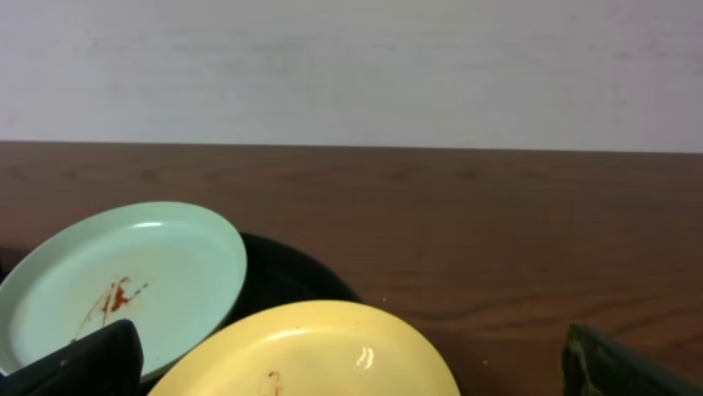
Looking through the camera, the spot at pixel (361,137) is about 23.9 inches away.
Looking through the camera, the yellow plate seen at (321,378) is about 10.5 inches away.
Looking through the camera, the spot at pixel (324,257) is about 15.7 inches away.
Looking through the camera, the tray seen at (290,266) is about 14.7 inches away.
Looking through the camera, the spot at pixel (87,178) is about 21.4 inches away.
